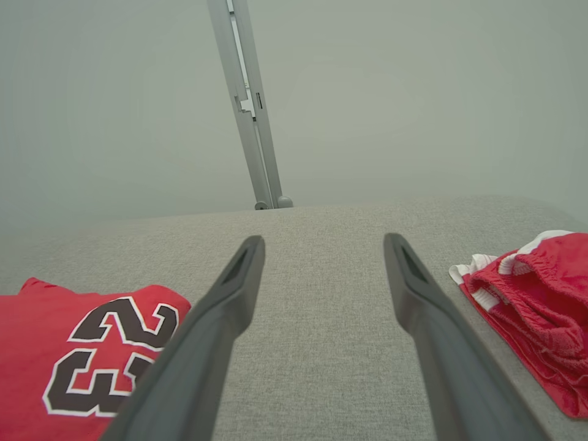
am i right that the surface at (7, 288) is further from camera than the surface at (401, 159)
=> no
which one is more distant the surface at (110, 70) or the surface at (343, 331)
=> the surface at (110, 70)
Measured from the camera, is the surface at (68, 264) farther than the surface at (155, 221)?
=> no
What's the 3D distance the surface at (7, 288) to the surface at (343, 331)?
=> 428mm
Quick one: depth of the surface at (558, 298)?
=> 206mm
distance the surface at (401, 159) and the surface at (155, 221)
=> 550mm
